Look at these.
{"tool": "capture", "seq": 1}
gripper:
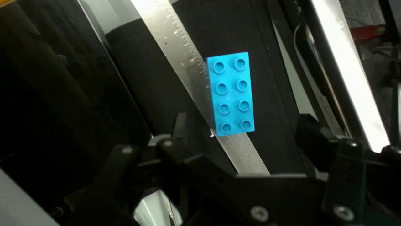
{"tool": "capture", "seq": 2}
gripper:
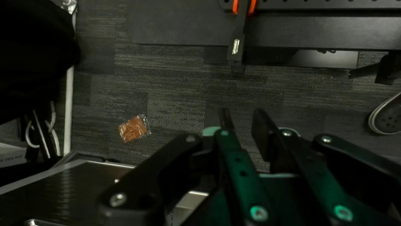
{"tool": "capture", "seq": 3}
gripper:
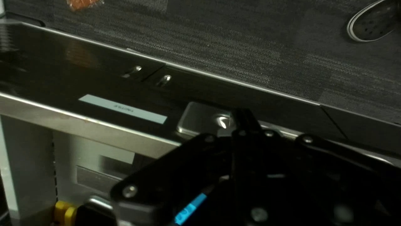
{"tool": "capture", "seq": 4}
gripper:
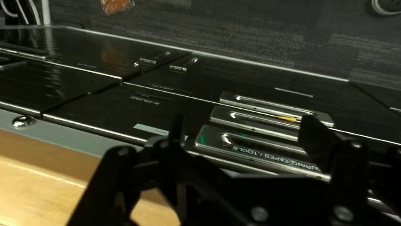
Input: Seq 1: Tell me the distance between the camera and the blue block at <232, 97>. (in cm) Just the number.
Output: 18.0
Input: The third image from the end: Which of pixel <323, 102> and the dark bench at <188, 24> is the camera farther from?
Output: pixel <323, 102>
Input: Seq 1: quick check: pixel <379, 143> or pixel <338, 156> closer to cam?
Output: pixel <338, 156>
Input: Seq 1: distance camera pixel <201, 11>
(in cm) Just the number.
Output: 18.9
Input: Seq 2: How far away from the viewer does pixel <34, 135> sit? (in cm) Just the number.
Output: 136.1
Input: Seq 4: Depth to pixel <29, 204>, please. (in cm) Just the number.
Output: 21.9
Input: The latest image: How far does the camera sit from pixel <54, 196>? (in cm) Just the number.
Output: 20.6
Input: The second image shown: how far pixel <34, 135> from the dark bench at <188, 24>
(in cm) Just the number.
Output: 143.3
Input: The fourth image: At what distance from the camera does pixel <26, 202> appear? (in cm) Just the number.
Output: 21.9
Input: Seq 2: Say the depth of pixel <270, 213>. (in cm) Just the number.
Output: 6.7
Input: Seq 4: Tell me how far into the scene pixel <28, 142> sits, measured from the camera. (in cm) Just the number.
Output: 22.9
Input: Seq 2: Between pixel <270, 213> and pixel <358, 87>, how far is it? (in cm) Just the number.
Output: 111.1
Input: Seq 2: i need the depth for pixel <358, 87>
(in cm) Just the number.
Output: 96.6
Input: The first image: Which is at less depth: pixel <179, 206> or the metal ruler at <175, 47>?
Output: pixel <179, 206>
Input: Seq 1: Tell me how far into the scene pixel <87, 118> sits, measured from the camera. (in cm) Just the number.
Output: 20.1
